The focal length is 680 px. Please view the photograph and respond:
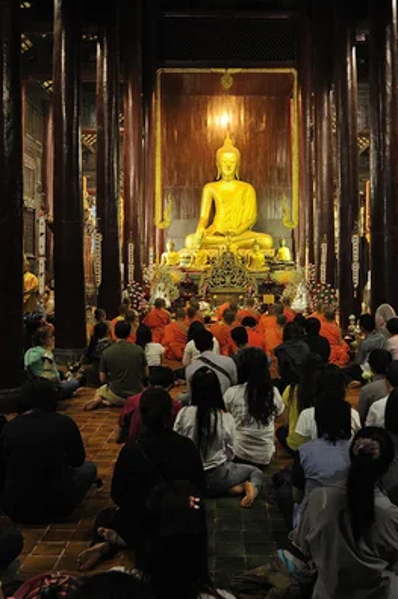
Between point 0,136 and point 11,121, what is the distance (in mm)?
216

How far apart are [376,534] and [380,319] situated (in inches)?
260

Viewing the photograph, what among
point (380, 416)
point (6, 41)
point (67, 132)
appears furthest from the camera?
point (67, 132)

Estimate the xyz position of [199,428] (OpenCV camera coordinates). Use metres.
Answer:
(0.00, 0.78, 4.15)

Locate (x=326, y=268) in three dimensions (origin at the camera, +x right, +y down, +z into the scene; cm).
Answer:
(279, -68, 1471)

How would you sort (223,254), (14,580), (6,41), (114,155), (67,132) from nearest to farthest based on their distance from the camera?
(14,580), (6,41), (67,132), (114,155), (223,254)

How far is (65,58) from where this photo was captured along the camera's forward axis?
30.9ft

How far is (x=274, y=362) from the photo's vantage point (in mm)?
8329

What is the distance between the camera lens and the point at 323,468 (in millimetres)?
3181

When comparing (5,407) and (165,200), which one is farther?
(165,200)

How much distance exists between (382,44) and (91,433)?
25.2 feet

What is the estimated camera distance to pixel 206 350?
617 centimetres

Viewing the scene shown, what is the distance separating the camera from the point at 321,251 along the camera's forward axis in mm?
15369

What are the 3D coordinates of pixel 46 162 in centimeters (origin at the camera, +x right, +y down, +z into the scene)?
(-450, -404, 1992)

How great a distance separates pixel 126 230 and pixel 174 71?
795 centimetres

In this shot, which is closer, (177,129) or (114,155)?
(114,155)

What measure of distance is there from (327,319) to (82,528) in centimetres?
561

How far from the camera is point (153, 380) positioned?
4502 millimetres

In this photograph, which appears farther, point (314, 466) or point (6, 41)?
point (6, 41)

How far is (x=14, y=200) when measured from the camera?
22.1 ft

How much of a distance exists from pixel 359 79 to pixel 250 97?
150 inches

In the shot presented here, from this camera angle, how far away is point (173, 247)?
754 inches

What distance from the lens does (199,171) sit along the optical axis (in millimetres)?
21393
